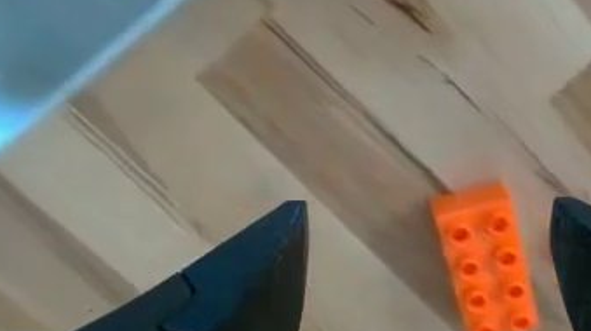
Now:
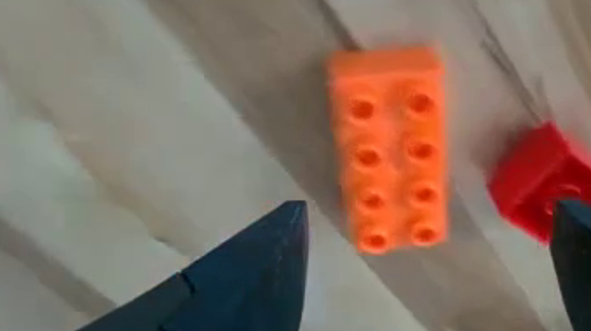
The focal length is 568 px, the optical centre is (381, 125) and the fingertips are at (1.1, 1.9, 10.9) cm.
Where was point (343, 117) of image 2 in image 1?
[448, 242]
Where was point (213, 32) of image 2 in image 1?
[348, 194]
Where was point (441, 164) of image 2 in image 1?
[523, 266]
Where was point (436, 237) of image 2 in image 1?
[531, 324]
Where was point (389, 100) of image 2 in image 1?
[477, 225]
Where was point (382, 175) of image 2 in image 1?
[482, 280]
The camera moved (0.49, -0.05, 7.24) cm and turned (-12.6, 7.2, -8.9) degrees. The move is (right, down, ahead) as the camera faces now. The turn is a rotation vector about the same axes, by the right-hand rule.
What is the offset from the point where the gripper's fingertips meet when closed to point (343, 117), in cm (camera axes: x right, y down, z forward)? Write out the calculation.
Match in image 1: (448, 242)
Lens distortion: small
With the camera's turn undone = (448, 242) rotated by (12.6, -7.2, 8.9) degrees = (367, 119)
Disparity in x = 367 - 343 = 24 px
Pixels from centre = 367 - 381 = -14 px
Depth = (focal length · move right - pixels from centre · move ahead) / disparity = (568 · 0.49 - (-14) · 7.24) / 24 = (278.32 - (-101.36)) / 24 = 379.68 / 24 = 15.8 cm
Right of the camera = (x - centre x) · depth / focal length = (343 - 381) · 15.8 / 568 = -1.1 cm
Down from the camera = (y - centre y) · depth / focal length = (117 - 125) · 15.8 / 568 = -0.2 cm
Offset = (right, down, depth) - fingertips = (-1.1, -0.2, 15.8) - (1.1, 1.9, 10.9) = (-2.2, -2.1, 4.9) cm
Between the fingers? no
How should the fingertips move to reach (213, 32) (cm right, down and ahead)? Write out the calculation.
Match in image 1: (348, 194)
Lens distortion: small
With the camera's turn undone = (348, 194) rotated by (12.6, -7.2, 8.9) degrees = (275, 57)
Disparity in x = 275 - 213 = 62 px
Pixels from centre = 275 - 381 = -106 px
Depth = (focal length · move right - pixels from centre · move ahead) / disparity = (568 · 0.49 - (-106) · 7.24) / 62 = (278.32 - (-767.44)) / 62 = 1045.76 / 62 = 16.9 cm
Right of the camera = (x - centre x) · depth / focal length = (213 - 381) · 16.9 / 568 = -5.0 cm
Down from the camera = (y - centre y) · depth / focal length = (32 - 125) · 16.9 / 568 = -2.8 cm
Offset = (right, down, depth) - fingertips = (-5.0, -2.8, 16.9) - (1.1, 1.9, 10.9) = (-6.1, -4.7, 6.0) cm
Between the fingers? no
